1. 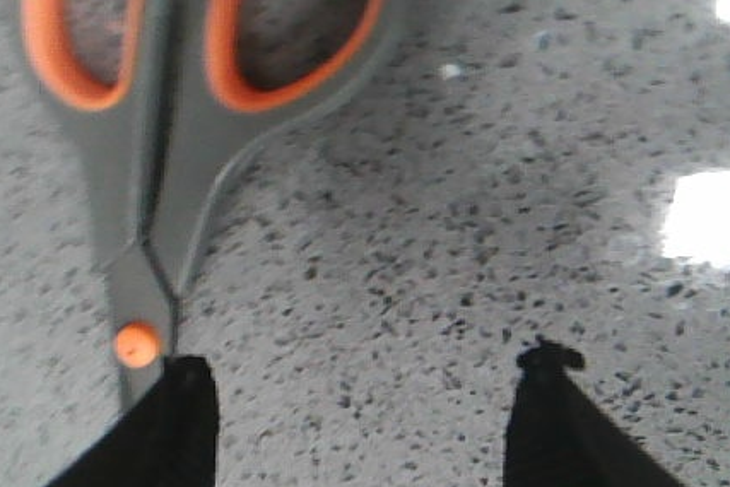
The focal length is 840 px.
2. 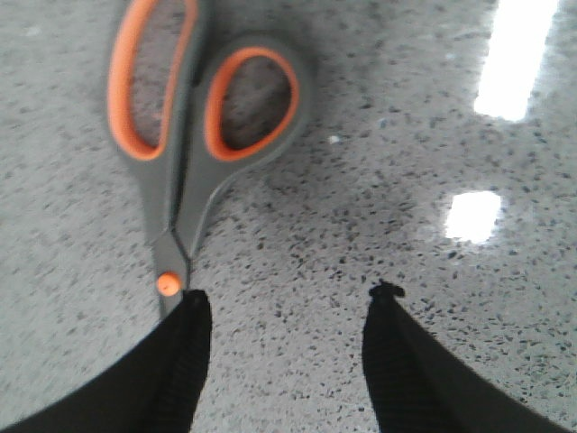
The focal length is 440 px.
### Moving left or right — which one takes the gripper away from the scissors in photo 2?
right

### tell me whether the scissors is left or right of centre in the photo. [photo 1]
left

